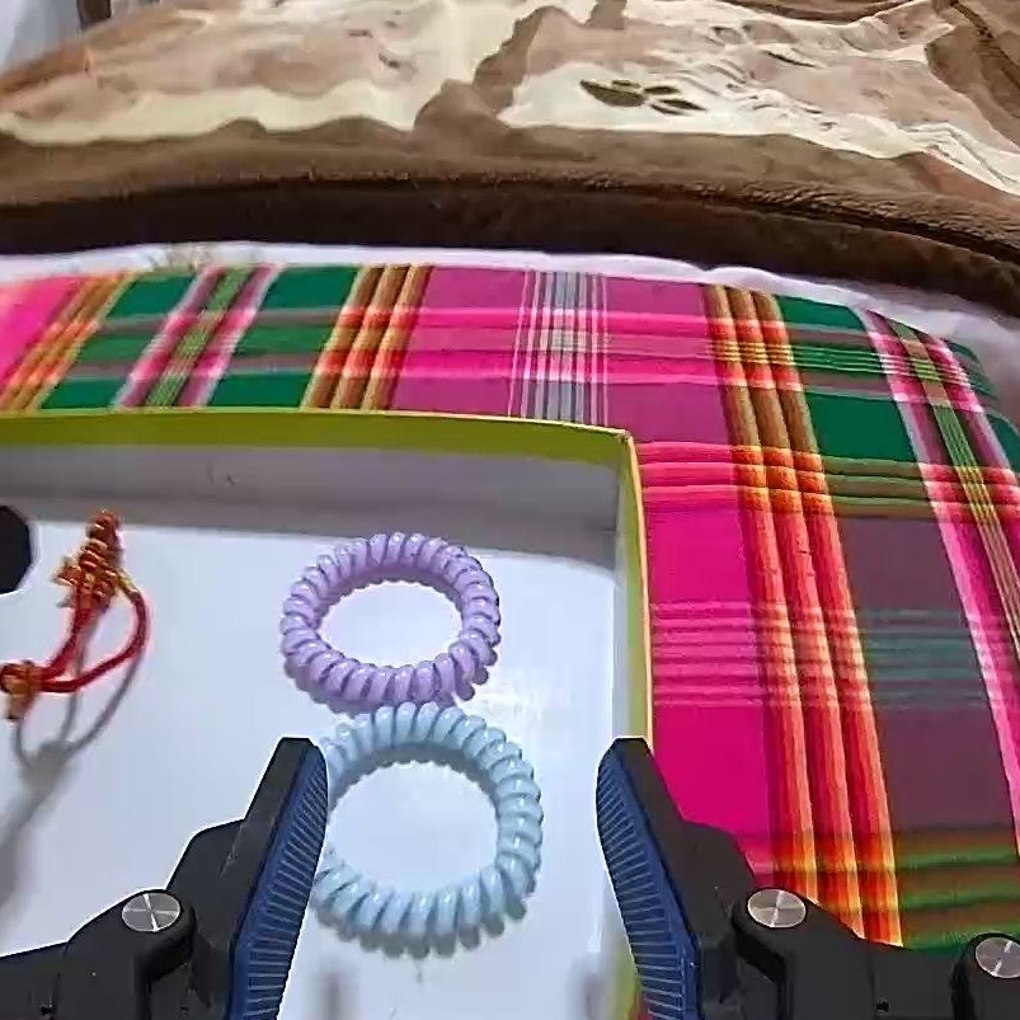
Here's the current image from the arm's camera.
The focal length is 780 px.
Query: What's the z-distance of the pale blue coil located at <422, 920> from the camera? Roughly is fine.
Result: Roughly 14 centimetres from the viewpoint.
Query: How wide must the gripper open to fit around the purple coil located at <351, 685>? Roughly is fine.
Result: Best guess: 5 centimetres.
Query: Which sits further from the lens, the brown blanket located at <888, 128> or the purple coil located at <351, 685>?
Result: The brown blanket.
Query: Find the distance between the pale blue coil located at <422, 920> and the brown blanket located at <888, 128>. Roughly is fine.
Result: That's roughly 90 centimetres.
